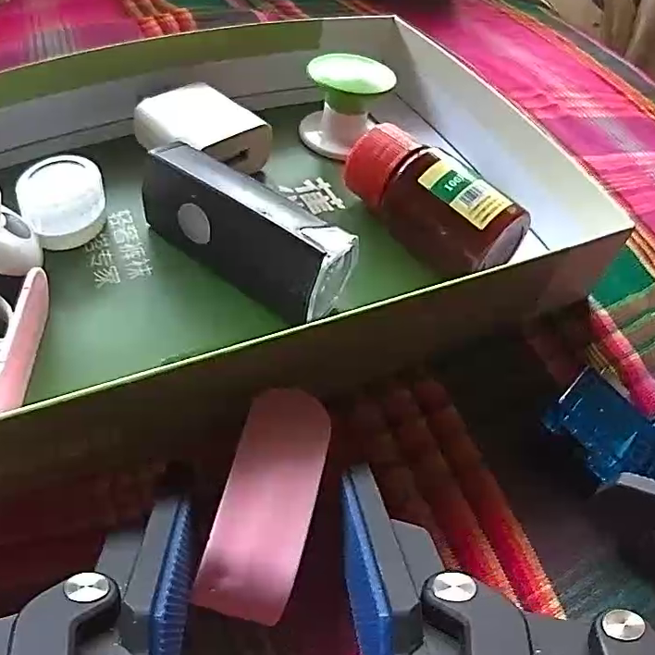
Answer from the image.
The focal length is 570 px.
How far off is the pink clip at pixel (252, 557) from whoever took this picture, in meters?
approximately 0.096 m
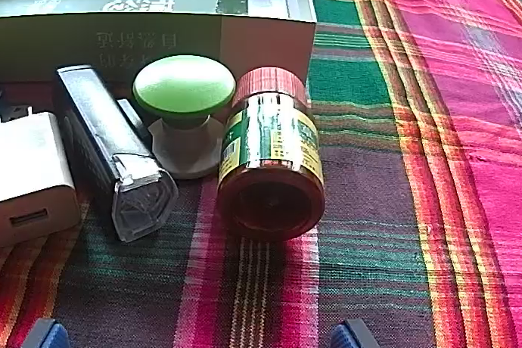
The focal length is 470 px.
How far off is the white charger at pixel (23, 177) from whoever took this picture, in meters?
approximately 0.136 m
